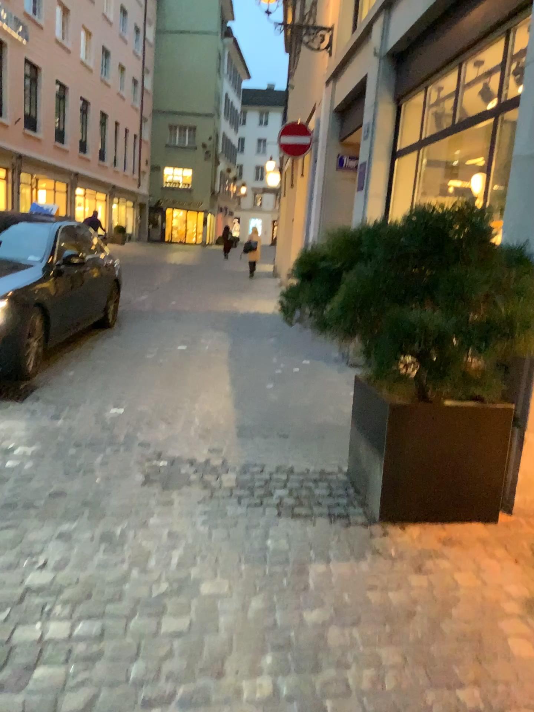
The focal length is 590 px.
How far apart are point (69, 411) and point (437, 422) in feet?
9.22

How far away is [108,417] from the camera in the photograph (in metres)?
4.29

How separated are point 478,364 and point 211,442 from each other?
6.53 ft

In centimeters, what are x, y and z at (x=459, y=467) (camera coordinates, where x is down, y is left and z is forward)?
(56, -91, 278)

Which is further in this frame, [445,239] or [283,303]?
[283,303]

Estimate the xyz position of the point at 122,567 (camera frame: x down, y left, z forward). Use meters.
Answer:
(0.87, 0.57, 2.35)

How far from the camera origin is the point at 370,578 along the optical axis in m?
2.38

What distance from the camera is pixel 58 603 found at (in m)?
2.10

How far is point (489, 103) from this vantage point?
3898 millimetres

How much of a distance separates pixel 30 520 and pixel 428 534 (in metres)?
1.85

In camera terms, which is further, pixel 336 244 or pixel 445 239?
pixel 336 244

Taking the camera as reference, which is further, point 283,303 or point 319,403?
point 319,403

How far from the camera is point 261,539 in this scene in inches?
104

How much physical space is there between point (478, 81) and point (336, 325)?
257cm

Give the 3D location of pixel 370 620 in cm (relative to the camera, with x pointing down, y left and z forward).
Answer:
(97, -37, 210)

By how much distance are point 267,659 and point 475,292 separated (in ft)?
5.37

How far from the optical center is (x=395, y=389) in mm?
2408

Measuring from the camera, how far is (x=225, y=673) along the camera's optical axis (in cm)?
180

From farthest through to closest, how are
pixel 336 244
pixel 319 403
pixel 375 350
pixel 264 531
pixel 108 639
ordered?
pixel 319 403
pixel 336 244
pixel 264 531
pixel 375 350
pixel 108 639

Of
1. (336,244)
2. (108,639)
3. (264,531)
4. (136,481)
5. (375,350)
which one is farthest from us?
(136,481)

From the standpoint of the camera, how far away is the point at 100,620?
202 centimetres

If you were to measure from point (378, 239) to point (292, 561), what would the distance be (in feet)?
4.76

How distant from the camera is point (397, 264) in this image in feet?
8.36
